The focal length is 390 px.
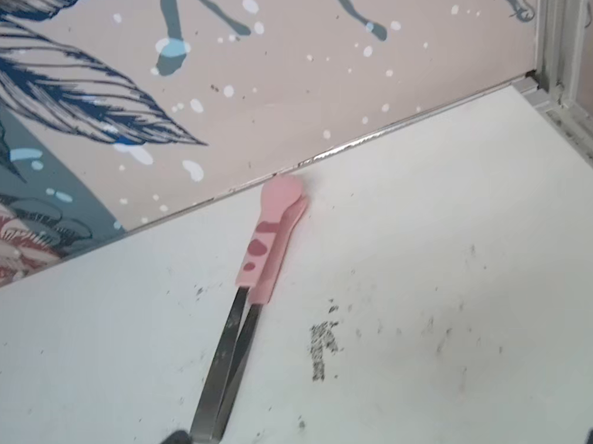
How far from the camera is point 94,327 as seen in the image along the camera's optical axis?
445 mm

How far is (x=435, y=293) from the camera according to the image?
308mm

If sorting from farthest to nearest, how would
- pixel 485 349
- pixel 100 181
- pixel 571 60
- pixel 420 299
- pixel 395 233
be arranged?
pixel 100 181, pixel 571 60, pixel 395 233, pixel 420 299, pixel 485 349

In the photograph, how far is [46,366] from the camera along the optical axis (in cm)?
43.9

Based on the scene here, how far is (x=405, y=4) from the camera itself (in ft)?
1.331

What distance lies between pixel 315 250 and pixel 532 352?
0.212 metres

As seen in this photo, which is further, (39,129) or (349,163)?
(39,129)

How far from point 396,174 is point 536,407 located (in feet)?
0.816

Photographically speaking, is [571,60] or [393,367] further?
[571,60]

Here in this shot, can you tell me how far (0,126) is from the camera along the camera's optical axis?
480 mm

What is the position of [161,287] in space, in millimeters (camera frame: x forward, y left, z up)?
(445, 127, -62)

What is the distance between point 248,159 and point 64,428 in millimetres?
297

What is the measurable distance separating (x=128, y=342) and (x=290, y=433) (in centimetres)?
19.2

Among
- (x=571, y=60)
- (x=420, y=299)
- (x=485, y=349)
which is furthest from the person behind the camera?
(x=571, y=60)

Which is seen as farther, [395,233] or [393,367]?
[395,233]

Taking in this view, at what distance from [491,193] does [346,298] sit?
6.51 inches

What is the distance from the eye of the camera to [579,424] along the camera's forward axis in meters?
0.212

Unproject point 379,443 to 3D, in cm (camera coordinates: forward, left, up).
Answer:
(26.1, -5.8, -14.1)

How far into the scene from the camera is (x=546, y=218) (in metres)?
0.304

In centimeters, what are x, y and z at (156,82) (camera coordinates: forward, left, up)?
(45.7, 13.6, 13.4)

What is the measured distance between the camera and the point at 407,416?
0.863 ft

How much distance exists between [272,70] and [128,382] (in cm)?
31.3

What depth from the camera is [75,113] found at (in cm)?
47.4
